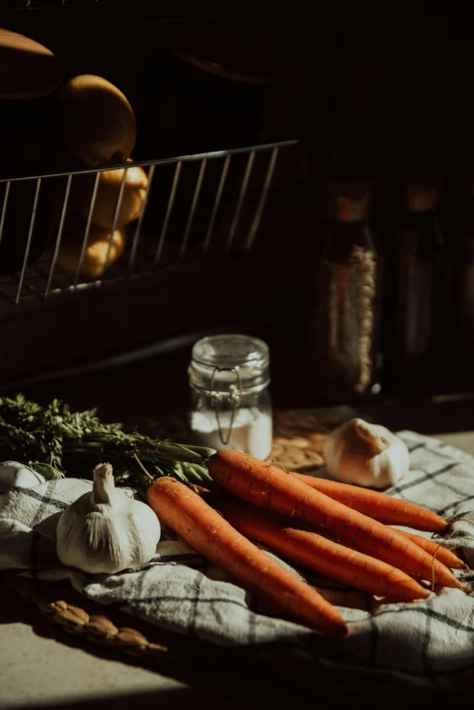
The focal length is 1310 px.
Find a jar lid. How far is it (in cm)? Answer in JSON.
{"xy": [230, 362], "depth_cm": 98.7}
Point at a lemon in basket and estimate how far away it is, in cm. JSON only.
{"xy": [96, 121], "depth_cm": 92.3}
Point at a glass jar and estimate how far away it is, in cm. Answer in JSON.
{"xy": [343, 298], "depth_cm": 107.3}
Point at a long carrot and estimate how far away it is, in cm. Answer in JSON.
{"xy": [322, 514], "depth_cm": 91.1}
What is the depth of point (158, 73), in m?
0.97
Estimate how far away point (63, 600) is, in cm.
84.0
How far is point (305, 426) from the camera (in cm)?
106.3
